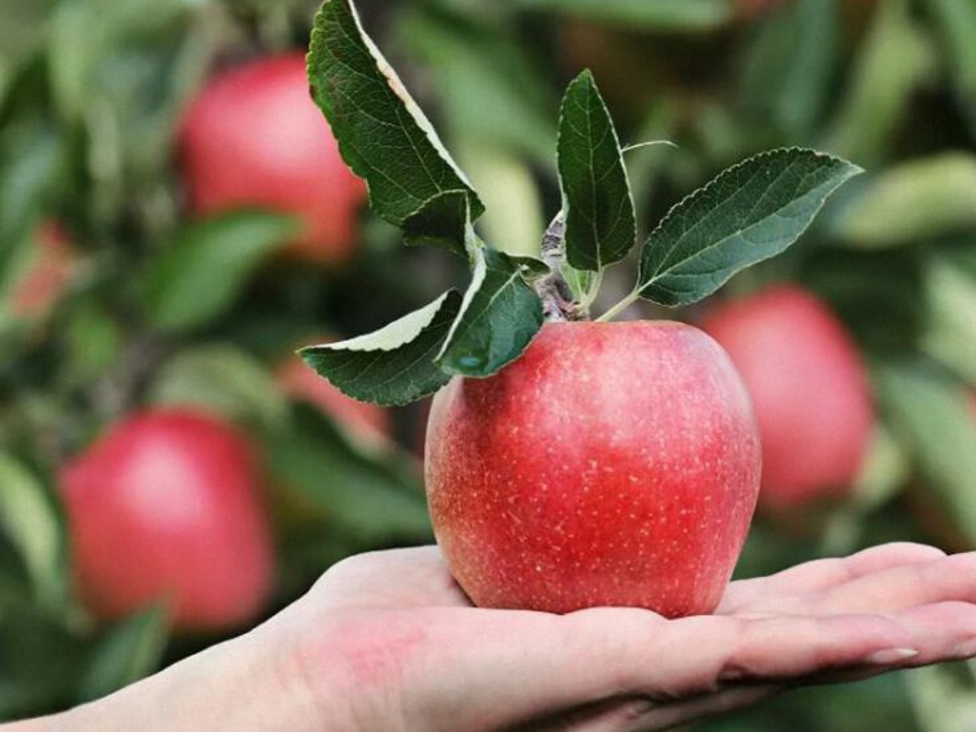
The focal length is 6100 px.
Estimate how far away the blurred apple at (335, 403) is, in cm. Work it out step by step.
Opposite edges: (277, 371), (390, 439)
True size ≈ 3.9 cm
Size in pixels = √((390 − 277)² + (439 − 371)²) = 132 px
Depth = focal length × true size ÷ size in pixels = 6100 × 3.9 ÷ 132 = 180.2 cm
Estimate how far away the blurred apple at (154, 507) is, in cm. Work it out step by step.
Opposite edges: (180, 409), (181, 628)
True size ≈ 6.3 cm
Size in pixels = √((181 − 180)² + (628 − 409)²) = 219 px
Depth = focal length × true size ÷ size in pixels = 6100 × 6.3 ÷ 219 = 175.5 cm
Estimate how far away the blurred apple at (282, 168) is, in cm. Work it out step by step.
Opposite edges: (299, 52), (299, 254)
True size ≈ 5.9 cm
Size in pixels = 254 − 52 = 202 px
Depth = focal length × true size ÷ size in pixels = 6100 × 5.9 ÷ 202 = 178.2 cm
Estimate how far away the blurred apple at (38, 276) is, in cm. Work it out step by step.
Opposite edges: (57, 224), (18, 318)
True size ≈ 3.0 cm
Size in pixels = √((57 − 18)² + (318 − 224)²) = 102 px
Depth = focal length × true size ÷ size in pixels = 6100 × 3.0 ÷ 102 = 179.4 cm
